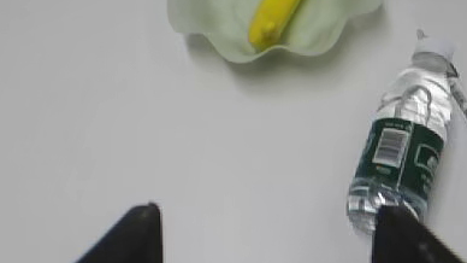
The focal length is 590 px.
Prompt: hmm, the bottle near (408, 134)... left of my hand or right? Tell me briefly.
Response: For the bottle near (408, 134), it's right.

Prompt: how far forward must the claw go to be level with the bottle near (408, 134)
Tell me briefly.
Response: About 12.2 inches.

